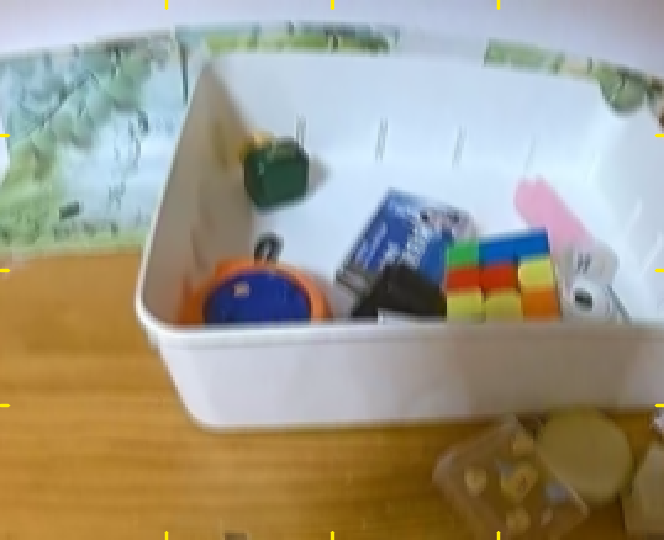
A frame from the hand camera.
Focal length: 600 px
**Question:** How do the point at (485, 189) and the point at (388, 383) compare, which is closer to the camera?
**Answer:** the point at (388, 383)

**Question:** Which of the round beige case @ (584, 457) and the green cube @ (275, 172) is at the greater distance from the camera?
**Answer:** the green cube

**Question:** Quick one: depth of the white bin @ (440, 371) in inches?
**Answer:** 9.9 inches

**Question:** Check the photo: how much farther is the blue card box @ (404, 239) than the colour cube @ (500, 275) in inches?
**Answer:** 2.1 inches

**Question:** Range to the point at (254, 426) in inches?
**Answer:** 11.0 inches

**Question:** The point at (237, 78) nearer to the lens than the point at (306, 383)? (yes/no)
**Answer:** no

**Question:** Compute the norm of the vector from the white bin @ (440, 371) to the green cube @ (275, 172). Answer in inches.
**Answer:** 7.2 inches

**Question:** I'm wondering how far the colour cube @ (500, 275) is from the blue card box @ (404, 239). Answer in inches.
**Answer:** 2.7 inches

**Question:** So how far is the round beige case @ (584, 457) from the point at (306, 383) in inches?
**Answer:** 5.6 inches

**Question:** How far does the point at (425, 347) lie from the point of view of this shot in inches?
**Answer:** 9.2 inches

